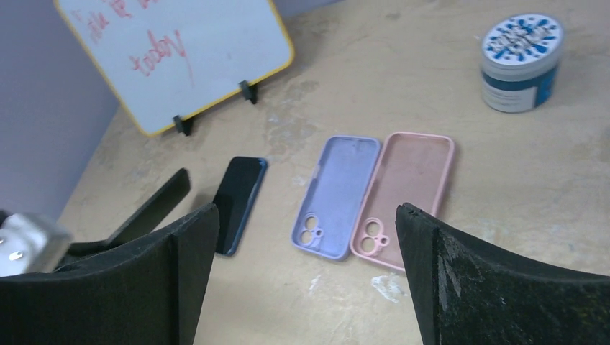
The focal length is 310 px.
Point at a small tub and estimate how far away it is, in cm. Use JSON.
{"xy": [521, 46], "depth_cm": 27.2}
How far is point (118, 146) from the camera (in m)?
0.703
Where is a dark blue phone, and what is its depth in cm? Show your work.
Location: (242, 180)
Edge pixels: (215, 249), (250, 157)
Size in the image = sqrt((250 - 215)^2 + (249 - 157)^2) = 98 px
Real size: about 13.9 cm
Distance from the camera = focal length * real size / size in the image = 310 * 13.9 / 98 = 44.0 cm
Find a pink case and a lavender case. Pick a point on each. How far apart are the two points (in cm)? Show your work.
Pink case: pixel (416, 157), depth: about 35.0 cm
Lavender case: pixel (326, 217), depth: about 36.7 cm
Difference in the image plane: about 12.1 cm
Depth difference = 36.7 - 35.0 = 1.7 cm
Total distance = sqrt(difference in the image plane^2 + depth difference^2) = sqrt(12.1^2 + 1.7^2) = 12.2 cm
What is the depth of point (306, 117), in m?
0.458
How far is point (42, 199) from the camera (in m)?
0.691
